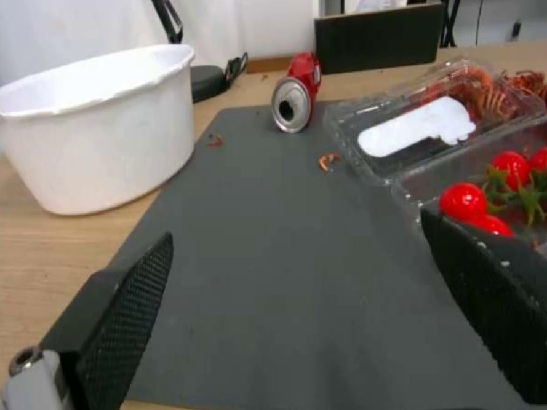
estimated depth of the spot at (26,9):
29.1 in
the can near (296,94) camera depth:
15.0 in
lens-to-spot at (31,97) distance:
14.2 in
spatial distance the can near (296,94) to the spot at (26,9):
31.0 in
viewer distance to the spot at (348,78):
22.1 in
the spot at (210,118) z-depth:
18.9 in
the spot at (236,155) camera range:
14.6 in
the spot at (426,33) camera range:
21.7 in
